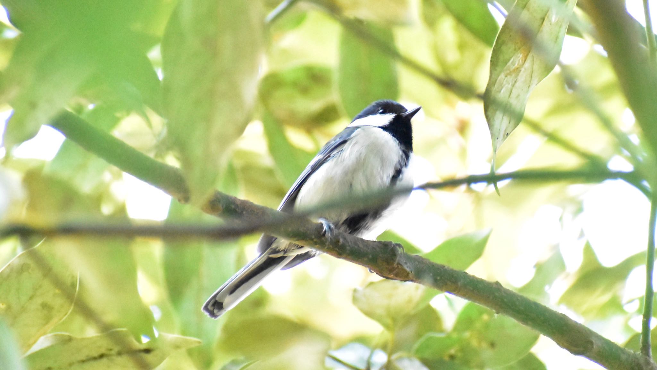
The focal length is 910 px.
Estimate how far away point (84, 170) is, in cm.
28.3
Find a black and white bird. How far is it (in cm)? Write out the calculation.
Location: (333, 181)
Edges: (213, 317), (420, 108)
Size in pixels = √((420 - 213)² + (317 - 108)²) = 294 px
Real size ≈ 13.0 cm
Distance from the camera = focal length × real size / size in pixels = 910 × 13.0 / 294 = 40.2 cm
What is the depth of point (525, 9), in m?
0.226
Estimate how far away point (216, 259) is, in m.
0.327
